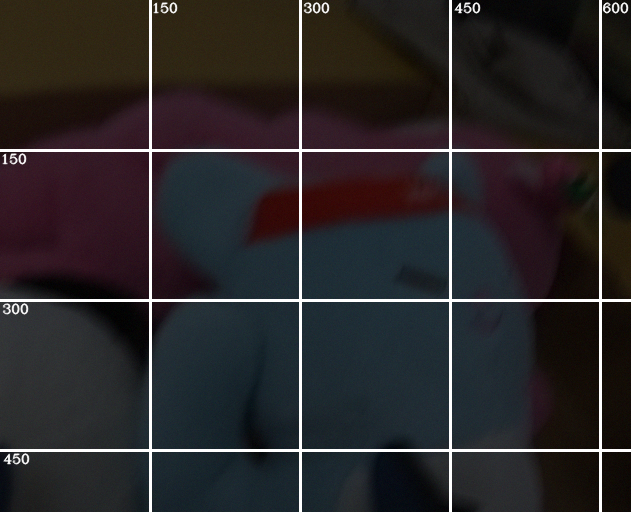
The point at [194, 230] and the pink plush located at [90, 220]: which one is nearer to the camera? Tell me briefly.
the point at [194, 230]

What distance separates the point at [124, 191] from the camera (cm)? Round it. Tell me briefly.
Close to 22 centimeters.

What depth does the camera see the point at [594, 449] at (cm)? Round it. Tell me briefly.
Close to 31 centimeters.

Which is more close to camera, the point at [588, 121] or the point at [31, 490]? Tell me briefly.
The point at [31, 490], by the look of it.

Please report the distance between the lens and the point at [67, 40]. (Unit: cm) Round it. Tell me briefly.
It's roughly 54 centimeters from the lens.

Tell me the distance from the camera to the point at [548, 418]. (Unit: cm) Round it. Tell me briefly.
30 centimeters from the camera.

